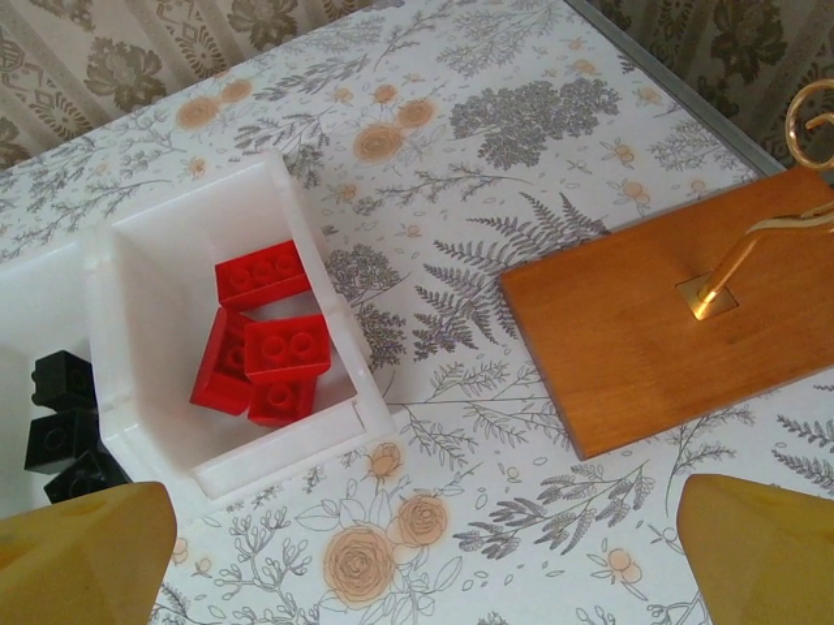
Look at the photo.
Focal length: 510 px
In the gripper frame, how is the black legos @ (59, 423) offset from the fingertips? The gripper should go 8.8in to the left, 4.8in down and 7.3in forward.
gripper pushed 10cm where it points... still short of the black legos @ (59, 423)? Yes
